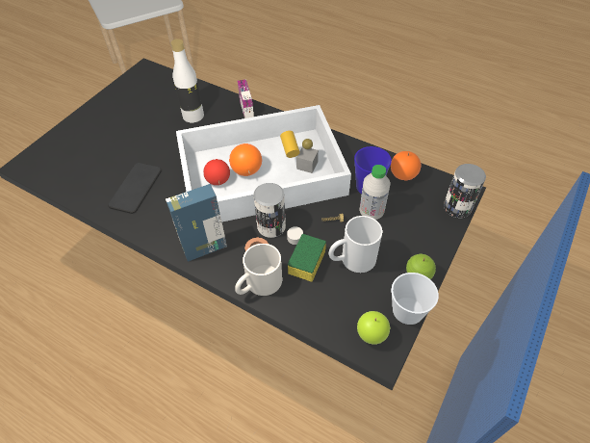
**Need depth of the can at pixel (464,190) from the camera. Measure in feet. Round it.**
4

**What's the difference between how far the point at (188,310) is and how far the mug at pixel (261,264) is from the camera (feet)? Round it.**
3

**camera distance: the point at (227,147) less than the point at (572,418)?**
Yes.

